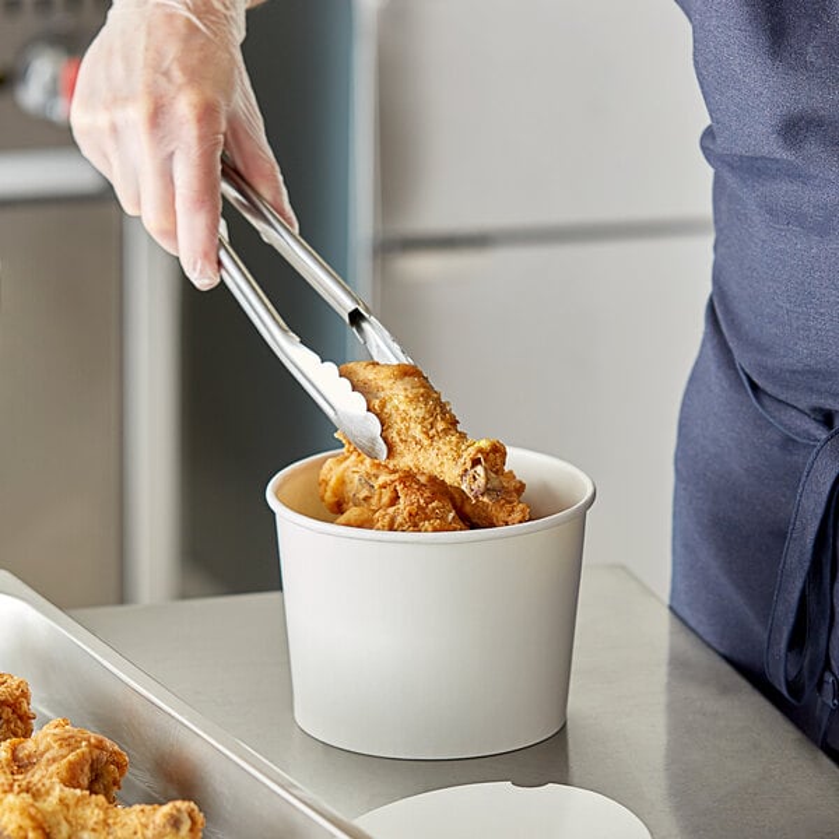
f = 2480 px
Could you tell me the width of the white paper food bucket near (431, 621) in m? Probably around 0.17 metres.
Sanity check: how long is the fried chicken piece near (418, 462) really in m? It measures roughly 0.12 metres.
